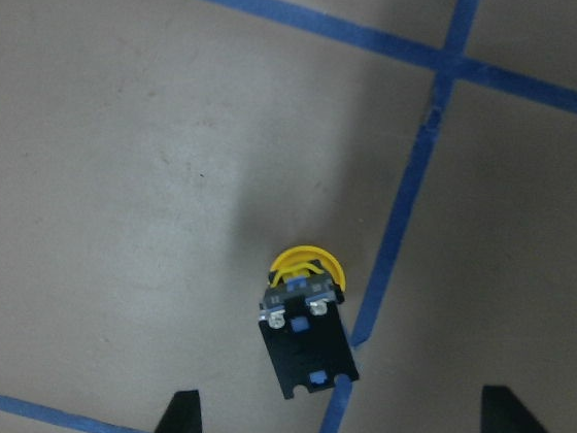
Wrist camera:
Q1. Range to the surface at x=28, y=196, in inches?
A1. 9.5 inches

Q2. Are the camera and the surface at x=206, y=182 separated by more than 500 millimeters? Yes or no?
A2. No

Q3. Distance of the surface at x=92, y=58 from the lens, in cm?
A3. 22.8 centimeters

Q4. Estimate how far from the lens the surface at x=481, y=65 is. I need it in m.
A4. 0.226 meters

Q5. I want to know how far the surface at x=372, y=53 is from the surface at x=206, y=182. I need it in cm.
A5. 10.1 centimeters

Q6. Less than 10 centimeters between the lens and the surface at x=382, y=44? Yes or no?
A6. No

